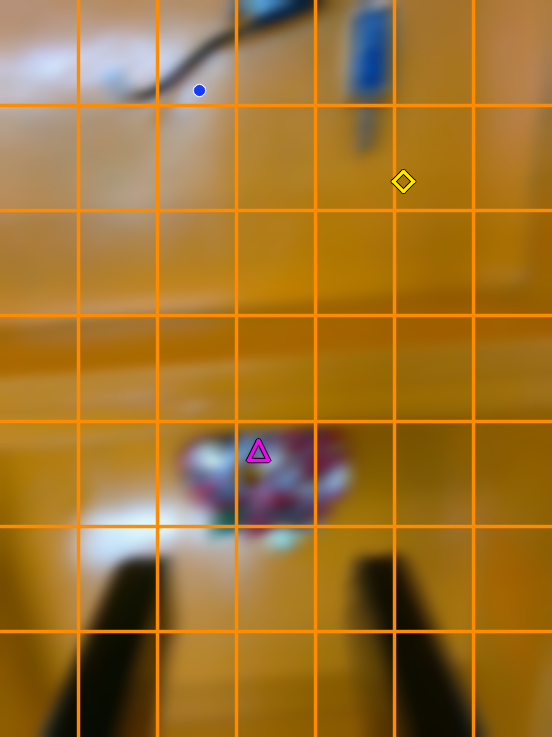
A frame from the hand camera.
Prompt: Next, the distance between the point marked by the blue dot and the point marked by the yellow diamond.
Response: 10.0 centimetres

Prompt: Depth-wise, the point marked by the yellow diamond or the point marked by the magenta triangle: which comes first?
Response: the point marked by the yellow diamond

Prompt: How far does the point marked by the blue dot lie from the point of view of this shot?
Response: 19.6 centimetres

